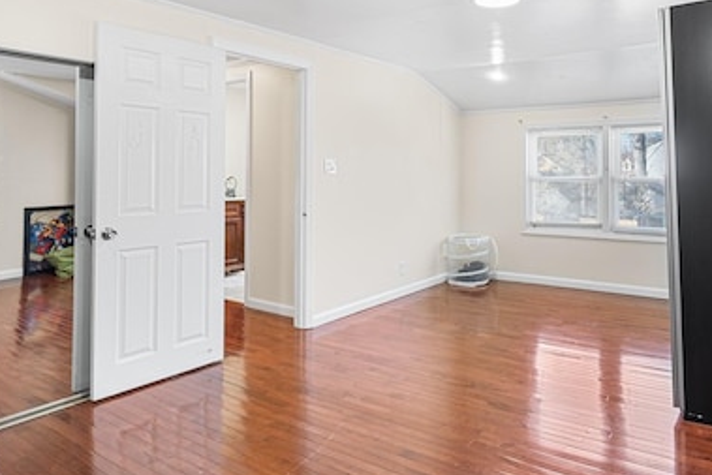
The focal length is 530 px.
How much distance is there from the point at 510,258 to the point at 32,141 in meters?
4.78

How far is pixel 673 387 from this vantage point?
275 cm

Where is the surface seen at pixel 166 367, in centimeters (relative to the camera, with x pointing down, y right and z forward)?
(78, -114, 367)

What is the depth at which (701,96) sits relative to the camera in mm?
2450

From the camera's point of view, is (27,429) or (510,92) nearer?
(27,429)

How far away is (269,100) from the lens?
5101 millimetres

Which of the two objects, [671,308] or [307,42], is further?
[307,42]

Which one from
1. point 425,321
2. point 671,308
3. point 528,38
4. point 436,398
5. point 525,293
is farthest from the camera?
point 525,293

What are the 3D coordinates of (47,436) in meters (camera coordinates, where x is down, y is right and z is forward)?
(0.95, -1.46, 3.00)

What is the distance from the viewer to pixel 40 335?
164 inches

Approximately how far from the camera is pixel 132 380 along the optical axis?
138 inches

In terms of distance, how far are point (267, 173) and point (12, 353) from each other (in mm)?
2289

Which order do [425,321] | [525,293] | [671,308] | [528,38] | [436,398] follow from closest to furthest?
1. [671,308]
2. [436,398]
3. [528,38]
4. [425,321]
5. [525,293]

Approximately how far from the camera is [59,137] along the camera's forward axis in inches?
137

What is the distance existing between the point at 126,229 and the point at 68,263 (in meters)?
0.48

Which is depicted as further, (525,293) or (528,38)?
(525,293)

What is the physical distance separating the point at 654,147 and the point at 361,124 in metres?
3.11

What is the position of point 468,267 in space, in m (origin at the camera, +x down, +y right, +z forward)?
(0.34, 1.37, 6.26)

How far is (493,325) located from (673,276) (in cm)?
204

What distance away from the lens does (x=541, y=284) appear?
6.02 m

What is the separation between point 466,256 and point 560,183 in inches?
55.4

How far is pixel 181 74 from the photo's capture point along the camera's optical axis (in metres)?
3.54

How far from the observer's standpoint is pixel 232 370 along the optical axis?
3788mm
